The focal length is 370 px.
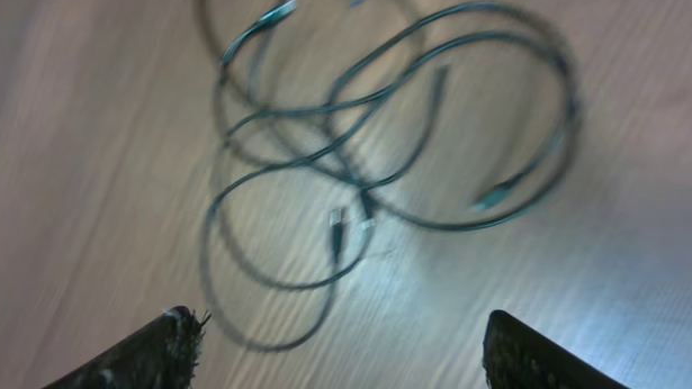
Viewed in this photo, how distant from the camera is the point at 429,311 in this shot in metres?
0.313

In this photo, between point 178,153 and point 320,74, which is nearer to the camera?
point 320,74

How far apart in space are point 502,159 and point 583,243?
92mm

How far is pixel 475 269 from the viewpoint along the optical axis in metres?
0.305

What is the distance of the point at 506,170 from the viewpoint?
299 millimetres

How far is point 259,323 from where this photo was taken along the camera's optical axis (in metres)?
0.346

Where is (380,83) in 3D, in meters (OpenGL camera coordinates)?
(0.031, 0.097, -0.319)

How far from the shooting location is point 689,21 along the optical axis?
0.889 ft

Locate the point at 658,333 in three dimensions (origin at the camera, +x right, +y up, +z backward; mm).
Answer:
(241, -107, -278)

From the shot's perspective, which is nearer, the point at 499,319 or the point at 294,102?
the point at 499,319

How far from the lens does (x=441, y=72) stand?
30.8 cm

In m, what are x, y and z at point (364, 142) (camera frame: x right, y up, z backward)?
(0.016, 0.046, -0.323)

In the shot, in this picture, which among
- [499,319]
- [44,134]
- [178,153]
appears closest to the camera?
[499,319]

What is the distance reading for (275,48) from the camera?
33.9cm

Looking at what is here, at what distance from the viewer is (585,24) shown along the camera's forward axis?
0.935ft

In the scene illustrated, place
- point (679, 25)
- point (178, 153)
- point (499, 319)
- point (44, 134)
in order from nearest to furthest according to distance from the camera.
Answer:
point (499, 319) < point (679, 25) < point (178, 153) < point (44, 134)

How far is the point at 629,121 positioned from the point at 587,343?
17.8cm

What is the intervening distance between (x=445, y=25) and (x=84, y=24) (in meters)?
0.372

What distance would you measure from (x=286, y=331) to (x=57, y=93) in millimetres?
354

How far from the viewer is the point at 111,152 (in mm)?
379

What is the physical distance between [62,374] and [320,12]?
0.467 meters

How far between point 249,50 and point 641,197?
356mm
